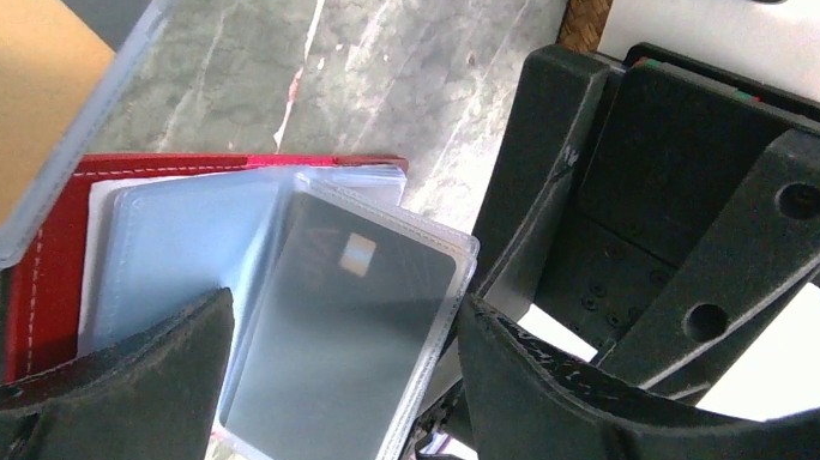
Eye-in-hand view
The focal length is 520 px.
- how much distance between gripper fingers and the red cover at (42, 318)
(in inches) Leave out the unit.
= 2.9
